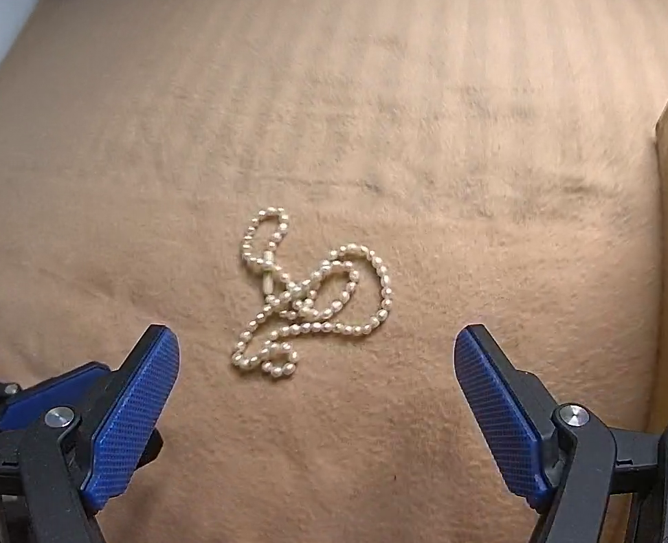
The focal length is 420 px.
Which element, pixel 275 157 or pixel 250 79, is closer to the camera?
pixel 275 157

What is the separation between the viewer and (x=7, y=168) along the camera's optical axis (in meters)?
0.27

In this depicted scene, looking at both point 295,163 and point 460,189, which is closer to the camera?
point 460,189

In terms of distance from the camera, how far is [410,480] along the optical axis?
135mm

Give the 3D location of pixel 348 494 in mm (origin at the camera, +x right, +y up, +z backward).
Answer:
(6, -82, -139)

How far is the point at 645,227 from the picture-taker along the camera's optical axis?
13.5 centimetres

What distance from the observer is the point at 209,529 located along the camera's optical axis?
0.15m

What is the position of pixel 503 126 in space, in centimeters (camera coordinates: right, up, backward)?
(7.5, 6.1, -16.6)

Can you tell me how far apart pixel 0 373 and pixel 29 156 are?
172 mm

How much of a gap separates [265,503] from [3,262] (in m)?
0.24

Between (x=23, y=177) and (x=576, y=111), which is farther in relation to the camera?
(x=23, y=177)

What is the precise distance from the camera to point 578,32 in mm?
170

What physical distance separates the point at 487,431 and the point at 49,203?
0.28 metres

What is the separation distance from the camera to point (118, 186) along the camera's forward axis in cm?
22.0

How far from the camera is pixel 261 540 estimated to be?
0.462ft

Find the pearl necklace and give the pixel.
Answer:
(308, 296)

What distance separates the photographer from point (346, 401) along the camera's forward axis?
0.494 ft

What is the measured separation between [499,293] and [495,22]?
0.482ft
